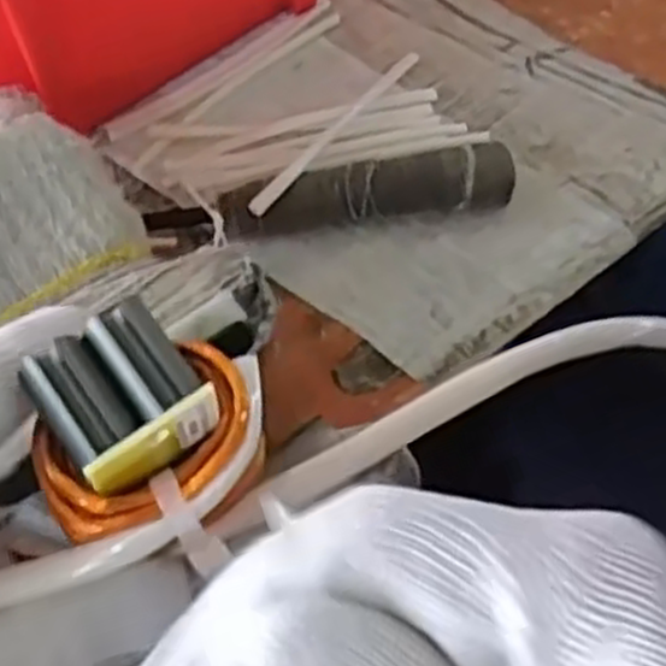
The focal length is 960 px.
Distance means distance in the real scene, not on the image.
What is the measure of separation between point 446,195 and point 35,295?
19.7 centimetres

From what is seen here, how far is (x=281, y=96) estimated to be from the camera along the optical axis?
0.468 m

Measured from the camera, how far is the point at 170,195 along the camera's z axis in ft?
1.445

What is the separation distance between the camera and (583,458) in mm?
1069

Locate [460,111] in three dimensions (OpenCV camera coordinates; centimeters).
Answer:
(6.3, -10.9, 46.7)

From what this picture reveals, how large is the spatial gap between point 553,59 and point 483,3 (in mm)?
50

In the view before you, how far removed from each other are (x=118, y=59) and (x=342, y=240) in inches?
5.23

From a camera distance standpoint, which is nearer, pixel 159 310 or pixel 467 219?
pixel 159 310

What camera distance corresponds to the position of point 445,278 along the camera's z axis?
42.3 cm

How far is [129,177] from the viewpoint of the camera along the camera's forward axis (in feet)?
1.461

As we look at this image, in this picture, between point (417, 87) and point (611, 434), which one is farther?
point (611, 434)

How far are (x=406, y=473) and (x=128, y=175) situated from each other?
24.4 cm

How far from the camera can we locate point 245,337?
275 mm

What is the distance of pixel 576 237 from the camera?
1.414 ft

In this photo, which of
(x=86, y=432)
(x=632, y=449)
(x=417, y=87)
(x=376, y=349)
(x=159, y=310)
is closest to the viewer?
(x=86, y=432)

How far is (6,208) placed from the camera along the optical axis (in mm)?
305

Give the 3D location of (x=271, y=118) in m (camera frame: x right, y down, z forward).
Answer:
(-0.030, -0.104, 0.462)

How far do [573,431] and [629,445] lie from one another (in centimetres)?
6.2

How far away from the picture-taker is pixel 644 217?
1.445 ft

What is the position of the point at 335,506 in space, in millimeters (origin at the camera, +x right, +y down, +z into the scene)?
(0, 32, 182)

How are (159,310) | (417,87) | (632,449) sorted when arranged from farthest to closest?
1. (632,449)
2. (417,87)
3. (159,310)

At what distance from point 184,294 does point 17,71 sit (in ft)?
0.554
